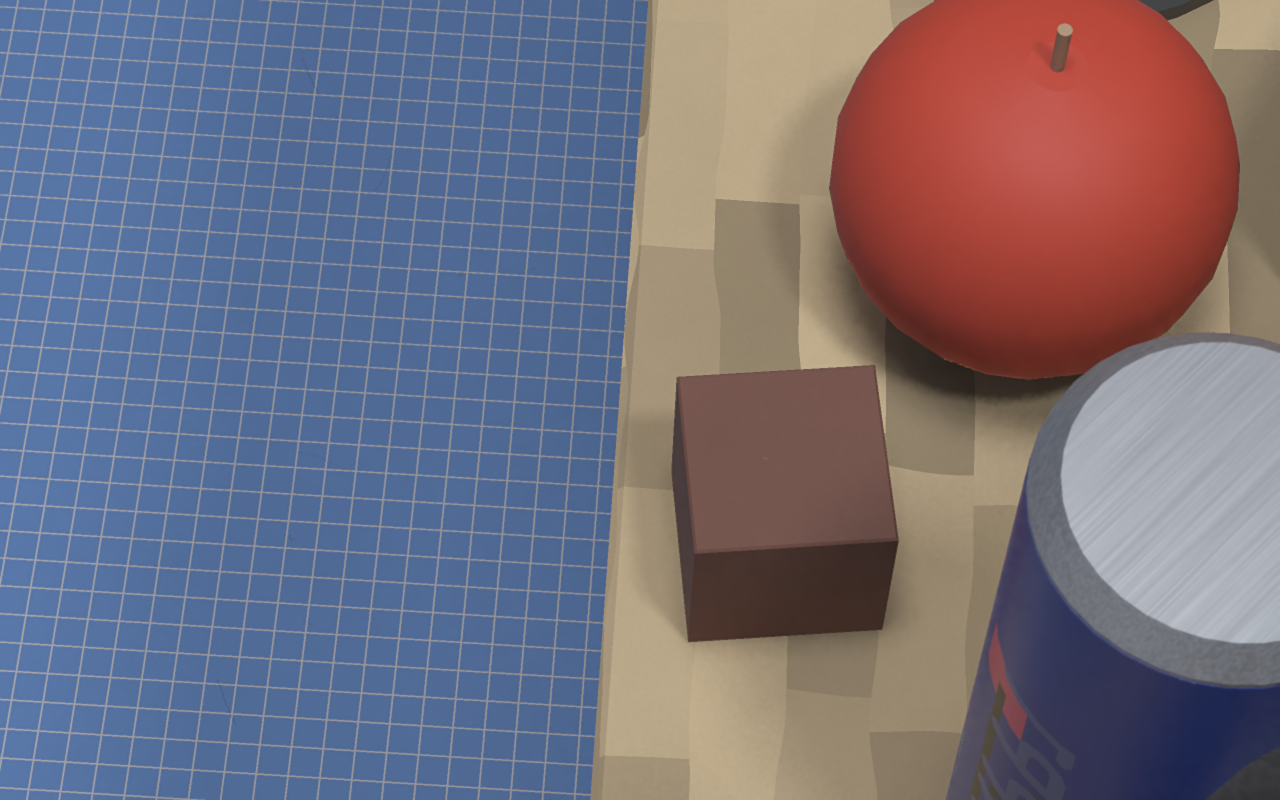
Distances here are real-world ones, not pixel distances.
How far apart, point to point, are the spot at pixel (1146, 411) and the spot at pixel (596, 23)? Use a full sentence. Going straight from the spot at pixel (1146, 411) to the spot at pixel (596, 23) covers 125.9 centimetres.
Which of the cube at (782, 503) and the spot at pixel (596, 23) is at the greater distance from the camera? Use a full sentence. Comparing the cube at (782, 503) with the spot at pixel (596, 23), the object at greater depth is the spot at pixel (596, 23).
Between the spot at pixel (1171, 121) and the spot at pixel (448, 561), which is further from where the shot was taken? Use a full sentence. Between the spot at pixel (448, 561) and the spot at pixel (1171, 121), the object deeper in the scene is the spot at pixel (448, 561).
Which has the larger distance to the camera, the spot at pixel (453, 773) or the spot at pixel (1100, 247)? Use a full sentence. Of the two, the spot at pixel (453, 773) and the spot at pixel (1100, 247), the farther is the spot at pixel (453, 773).
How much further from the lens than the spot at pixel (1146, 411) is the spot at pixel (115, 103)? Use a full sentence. The additional distance from the camera to the spot at pixel (115, 103), beyond the spot at pixel (1146, 411), is 121.0 centimetres.
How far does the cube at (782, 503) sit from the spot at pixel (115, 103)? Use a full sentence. distance from the spot at pixel (115, 103) to the cube at (782, 503) is roughly 115.1 centimetres
